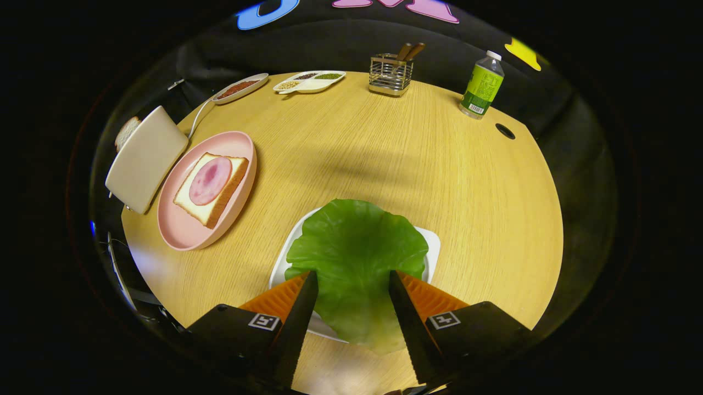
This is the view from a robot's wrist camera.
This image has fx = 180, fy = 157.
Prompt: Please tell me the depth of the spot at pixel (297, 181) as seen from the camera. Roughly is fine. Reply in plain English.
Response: About 213 millimeters from the camera.

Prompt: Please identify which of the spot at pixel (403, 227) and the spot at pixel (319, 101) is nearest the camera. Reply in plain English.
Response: Should be the spot at pixel (403, 227).

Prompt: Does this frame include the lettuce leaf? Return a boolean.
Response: true

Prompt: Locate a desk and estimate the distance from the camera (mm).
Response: (384, 159), 224 millimeters

